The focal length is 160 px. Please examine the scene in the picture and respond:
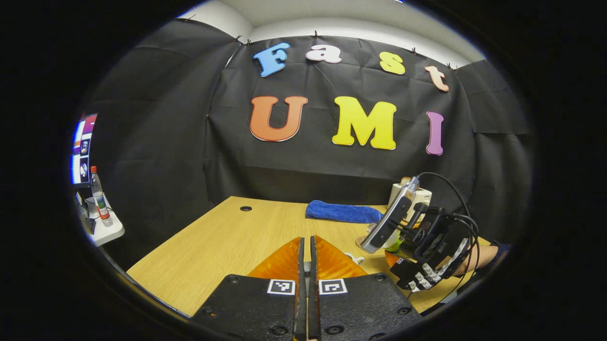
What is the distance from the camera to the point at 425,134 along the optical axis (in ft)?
2.206

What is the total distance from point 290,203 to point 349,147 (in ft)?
1.433

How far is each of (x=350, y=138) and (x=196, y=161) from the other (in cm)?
84.4

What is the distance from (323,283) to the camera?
0.063 metres

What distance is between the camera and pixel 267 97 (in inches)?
31.01

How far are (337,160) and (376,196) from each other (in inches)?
12.18

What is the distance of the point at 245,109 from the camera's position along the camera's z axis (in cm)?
78.2

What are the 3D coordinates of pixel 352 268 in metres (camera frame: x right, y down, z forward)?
(0.033, 0.074, 0.081)

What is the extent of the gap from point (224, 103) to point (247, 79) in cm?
23.1

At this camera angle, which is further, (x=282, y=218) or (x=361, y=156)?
(x=361, y=156)

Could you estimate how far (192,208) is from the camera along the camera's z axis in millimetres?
686

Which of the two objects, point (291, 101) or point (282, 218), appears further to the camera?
point (291, 101)

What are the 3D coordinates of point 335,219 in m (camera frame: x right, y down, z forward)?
(0.127, 0.222, 0.581)

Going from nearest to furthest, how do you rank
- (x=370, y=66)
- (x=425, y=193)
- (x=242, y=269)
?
(x=242, y=269) < (x=425, y=193) < (x=370, y=66)

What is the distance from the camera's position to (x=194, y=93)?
0.613 metres

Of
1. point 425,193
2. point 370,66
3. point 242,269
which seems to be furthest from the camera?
point 370,66

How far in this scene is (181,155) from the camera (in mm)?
623

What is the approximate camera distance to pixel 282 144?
2.532ft

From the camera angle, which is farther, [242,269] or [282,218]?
[282,218]

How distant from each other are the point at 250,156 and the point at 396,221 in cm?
73.2

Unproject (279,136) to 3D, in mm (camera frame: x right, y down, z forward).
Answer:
(-121, -197, 774)

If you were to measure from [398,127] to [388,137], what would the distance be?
104 mm

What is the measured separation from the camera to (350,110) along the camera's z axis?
734 millimetres
